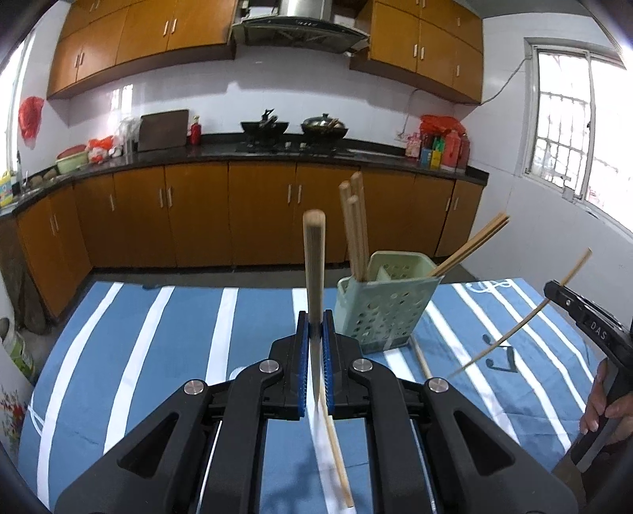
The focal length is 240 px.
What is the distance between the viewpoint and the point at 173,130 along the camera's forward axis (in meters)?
1.410

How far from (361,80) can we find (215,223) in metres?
1.571

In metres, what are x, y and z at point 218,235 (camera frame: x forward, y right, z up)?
(1.402, -0.592, 0.128)

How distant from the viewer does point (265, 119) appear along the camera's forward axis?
1296 mm

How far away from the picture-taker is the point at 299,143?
1.505m

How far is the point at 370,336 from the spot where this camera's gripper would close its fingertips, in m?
0.230

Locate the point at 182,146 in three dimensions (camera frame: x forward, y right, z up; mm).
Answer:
(1486, -987, 823)

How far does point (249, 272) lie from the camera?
158.1 cm

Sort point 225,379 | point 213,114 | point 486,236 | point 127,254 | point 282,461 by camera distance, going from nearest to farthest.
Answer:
point 282,461
point 486,236
point 225,379
point 127,254
point 213,114

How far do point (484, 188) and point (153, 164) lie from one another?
2.402 meters

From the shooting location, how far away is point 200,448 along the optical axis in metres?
0.044

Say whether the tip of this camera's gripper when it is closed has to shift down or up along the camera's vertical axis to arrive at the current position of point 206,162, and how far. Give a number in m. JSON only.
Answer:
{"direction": "up", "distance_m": 0.550}

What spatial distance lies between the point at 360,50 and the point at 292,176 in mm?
1140

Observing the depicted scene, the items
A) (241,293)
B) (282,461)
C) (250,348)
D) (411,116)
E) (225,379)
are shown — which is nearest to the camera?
(282,461)

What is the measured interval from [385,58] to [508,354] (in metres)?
1.767

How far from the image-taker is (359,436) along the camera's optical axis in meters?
0.232

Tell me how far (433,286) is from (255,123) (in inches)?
54.84

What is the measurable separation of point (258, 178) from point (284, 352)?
4.349 ft

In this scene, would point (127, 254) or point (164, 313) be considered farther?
point (127, 254)

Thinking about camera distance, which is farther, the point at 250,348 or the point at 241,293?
the point at 241,293

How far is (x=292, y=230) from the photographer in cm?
150.2

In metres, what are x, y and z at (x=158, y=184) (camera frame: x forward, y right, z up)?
(1.144, -0.895, 0.414)

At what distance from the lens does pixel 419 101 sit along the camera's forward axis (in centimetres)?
172.6

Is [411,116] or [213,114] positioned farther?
[411,116]

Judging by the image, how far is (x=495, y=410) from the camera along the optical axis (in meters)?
0.241

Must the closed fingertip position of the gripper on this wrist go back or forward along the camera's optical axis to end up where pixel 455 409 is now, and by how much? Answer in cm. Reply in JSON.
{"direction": "back", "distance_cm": 8.0}

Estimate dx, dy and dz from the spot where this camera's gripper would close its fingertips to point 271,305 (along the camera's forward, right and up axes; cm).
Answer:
(29.4, -7.9, -5.1)
